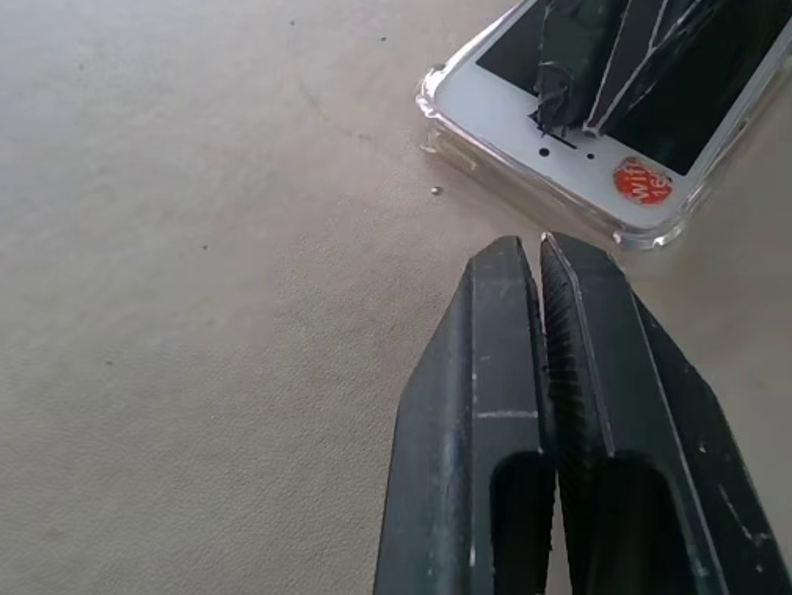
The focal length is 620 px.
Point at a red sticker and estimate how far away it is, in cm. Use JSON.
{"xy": [643, 179], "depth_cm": 11.7}
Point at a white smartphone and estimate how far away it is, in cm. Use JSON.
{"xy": [507, 101], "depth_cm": 12.6}
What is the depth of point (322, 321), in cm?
10.7
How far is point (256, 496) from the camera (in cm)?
9.0
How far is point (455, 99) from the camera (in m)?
0.13
